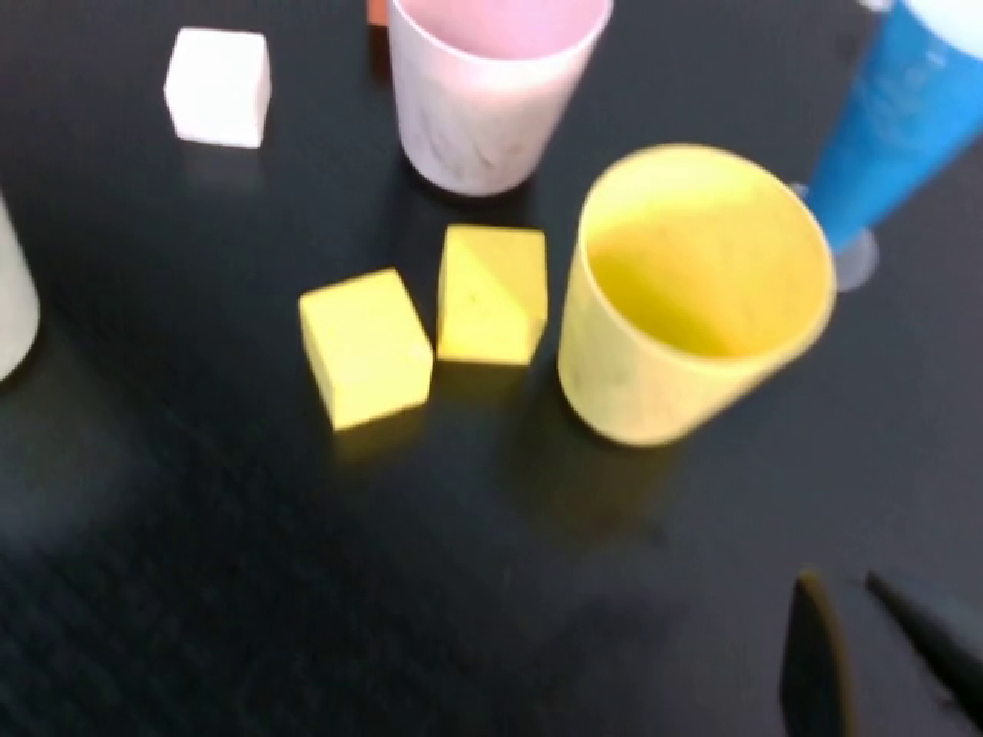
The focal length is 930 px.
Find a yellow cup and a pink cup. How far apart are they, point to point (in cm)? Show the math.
Yellow cup: at (701, 290), depth ≈ 36.6 cm
Pink cup: at (486, 69), depth ≈ 33.0 cm
Offset across the image ≈ 11.3 cm
Depth offset = 36.6 − 33.0 = 3.6 cm
Straight-line distance = √(offset across the image² + depth offset²) = √(11.3² + 3.6²) = 11.9 cm
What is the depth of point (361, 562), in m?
0.323
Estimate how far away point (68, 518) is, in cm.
31.5
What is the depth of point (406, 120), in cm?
38.1
